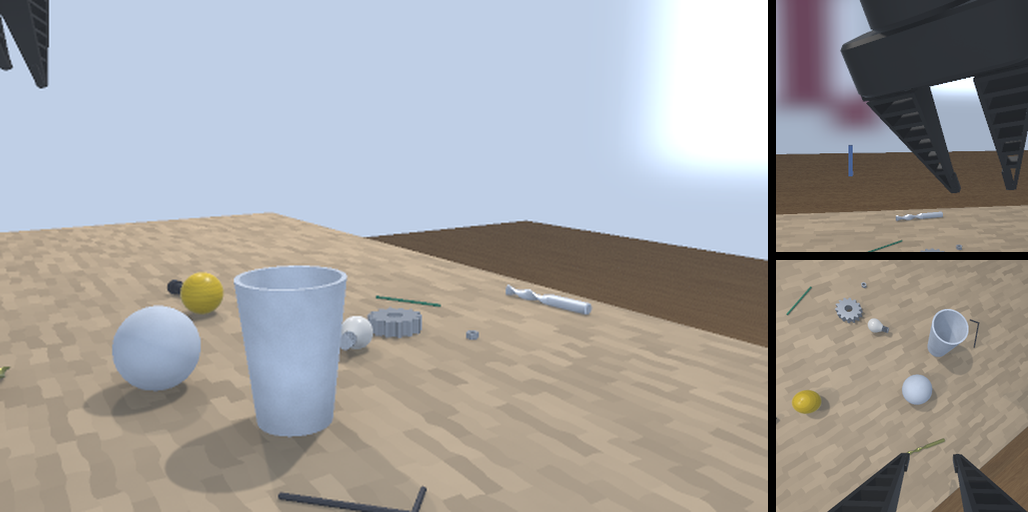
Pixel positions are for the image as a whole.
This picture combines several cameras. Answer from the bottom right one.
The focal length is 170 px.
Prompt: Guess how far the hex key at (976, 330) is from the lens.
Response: ~36.9 centimetres

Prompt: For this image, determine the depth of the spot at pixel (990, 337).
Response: ~37.0 centimetres

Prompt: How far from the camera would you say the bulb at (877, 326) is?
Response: ~33.6 centimetres

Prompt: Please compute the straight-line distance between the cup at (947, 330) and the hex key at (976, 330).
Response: ~9.5 centimetres

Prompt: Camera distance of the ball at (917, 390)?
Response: ~28.4 centimetres

